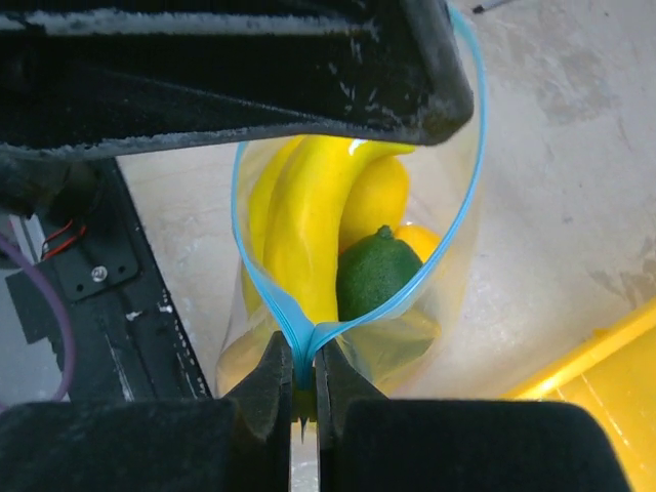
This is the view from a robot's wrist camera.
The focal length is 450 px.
Prompt: Point (167, 301) is further than the zipper at (306, 343) by how much, in cm?
Response: approx. 29 cm

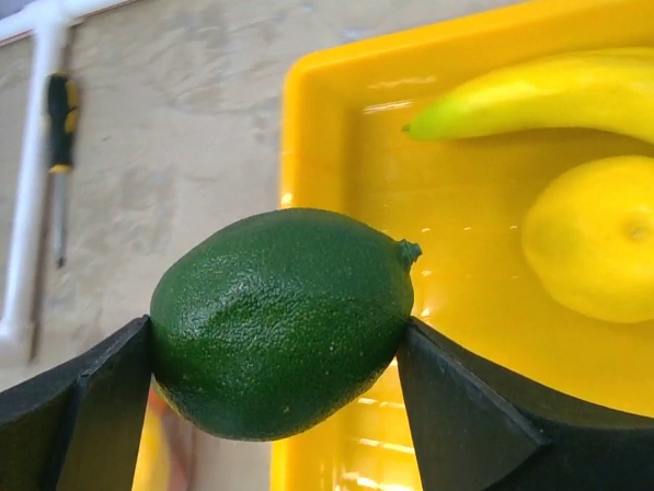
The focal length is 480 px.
Prompt: Point (394, 478) is further than the banana at (599, 87) by how much, in cm?
Response: approx. 9 cm

